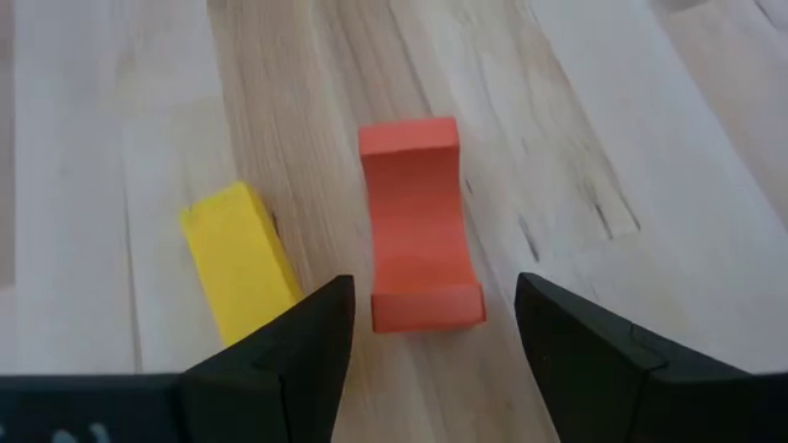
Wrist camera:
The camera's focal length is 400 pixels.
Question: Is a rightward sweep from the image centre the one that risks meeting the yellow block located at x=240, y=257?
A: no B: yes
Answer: A

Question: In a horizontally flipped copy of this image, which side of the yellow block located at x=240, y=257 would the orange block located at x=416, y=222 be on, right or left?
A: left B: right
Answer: A

